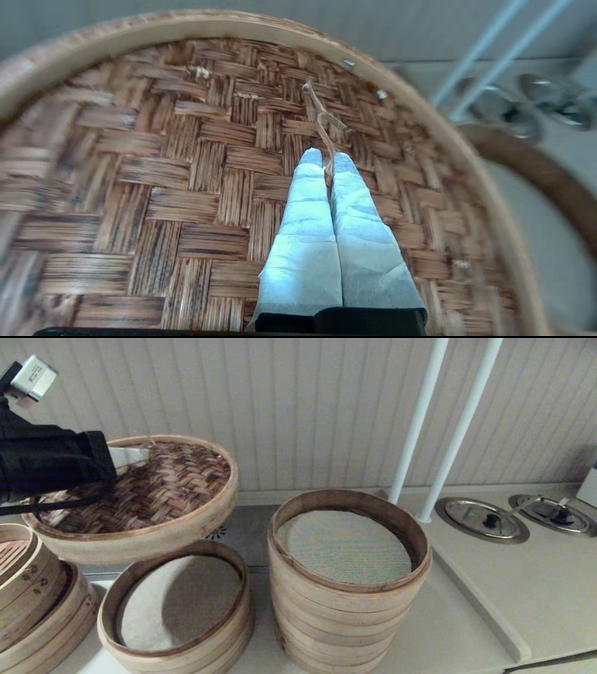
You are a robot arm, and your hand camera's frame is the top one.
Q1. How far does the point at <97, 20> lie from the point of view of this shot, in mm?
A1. 465 mm.

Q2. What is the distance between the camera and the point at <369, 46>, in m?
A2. 0.747 m.

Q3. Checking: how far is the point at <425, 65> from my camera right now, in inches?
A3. 35.8 in.

